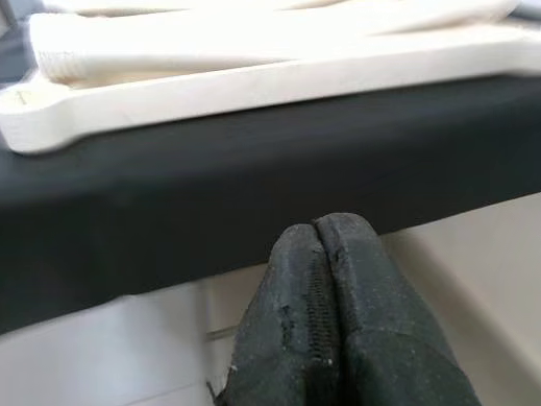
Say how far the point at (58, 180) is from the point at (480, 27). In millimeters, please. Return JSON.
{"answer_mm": 406}
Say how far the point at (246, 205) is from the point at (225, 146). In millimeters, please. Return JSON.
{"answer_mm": 46}
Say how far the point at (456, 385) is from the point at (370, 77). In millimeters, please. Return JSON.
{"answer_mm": 354}
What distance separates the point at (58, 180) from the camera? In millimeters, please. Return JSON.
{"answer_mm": 283}
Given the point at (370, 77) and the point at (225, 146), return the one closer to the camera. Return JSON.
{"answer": "point at (225, 146)"}
